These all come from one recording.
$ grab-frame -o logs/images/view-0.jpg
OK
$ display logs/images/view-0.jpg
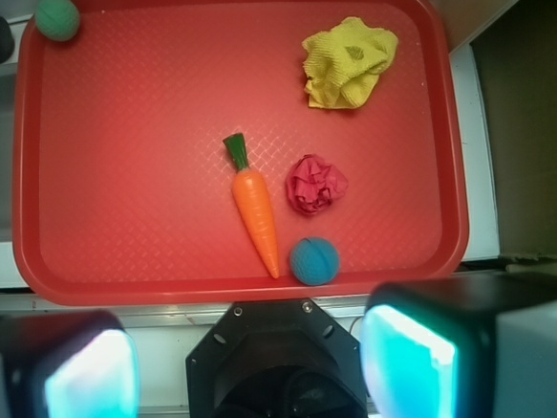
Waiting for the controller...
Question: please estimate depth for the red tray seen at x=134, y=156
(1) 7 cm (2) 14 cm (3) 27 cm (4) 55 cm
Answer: (3)

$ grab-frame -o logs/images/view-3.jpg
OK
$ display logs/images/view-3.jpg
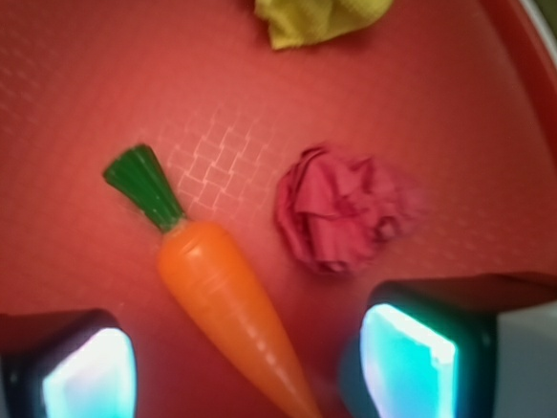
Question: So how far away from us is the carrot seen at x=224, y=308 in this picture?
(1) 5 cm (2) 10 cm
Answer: (2)

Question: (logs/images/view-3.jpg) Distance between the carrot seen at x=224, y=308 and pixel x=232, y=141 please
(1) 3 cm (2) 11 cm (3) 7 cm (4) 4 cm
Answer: (3)

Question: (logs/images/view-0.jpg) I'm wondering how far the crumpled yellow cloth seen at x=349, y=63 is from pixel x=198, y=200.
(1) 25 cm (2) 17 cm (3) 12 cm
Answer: (2)

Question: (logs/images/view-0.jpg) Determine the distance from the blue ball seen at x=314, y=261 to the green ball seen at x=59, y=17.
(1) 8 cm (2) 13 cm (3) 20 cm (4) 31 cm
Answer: (4)

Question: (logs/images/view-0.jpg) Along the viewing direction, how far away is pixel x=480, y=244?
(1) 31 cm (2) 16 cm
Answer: (1)

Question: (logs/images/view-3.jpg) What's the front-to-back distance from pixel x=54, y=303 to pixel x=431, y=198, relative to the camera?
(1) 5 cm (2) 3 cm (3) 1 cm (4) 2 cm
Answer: (2)

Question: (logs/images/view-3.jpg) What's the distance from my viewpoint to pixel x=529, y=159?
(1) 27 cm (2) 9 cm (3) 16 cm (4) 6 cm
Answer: (3)

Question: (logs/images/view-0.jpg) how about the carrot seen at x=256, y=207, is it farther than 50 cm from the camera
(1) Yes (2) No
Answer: (2)

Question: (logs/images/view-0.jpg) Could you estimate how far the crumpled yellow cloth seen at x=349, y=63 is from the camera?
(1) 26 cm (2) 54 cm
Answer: (1)

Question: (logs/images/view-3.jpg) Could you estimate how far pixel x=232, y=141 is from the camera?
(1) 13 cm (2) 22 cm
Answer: (1)

